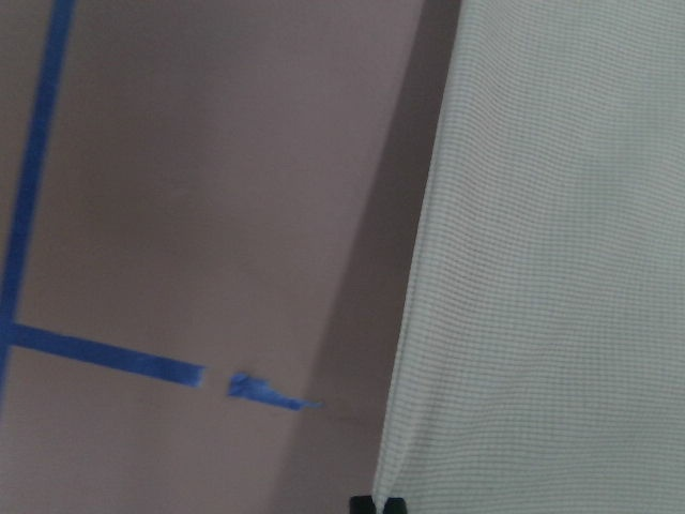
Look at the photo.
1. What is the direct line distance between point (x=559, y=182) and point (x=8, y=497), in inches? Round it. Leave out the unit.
11
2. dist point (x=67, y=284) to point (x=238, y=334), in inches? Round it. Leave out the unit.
3
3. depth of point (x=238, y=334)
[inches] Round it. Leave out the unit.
9
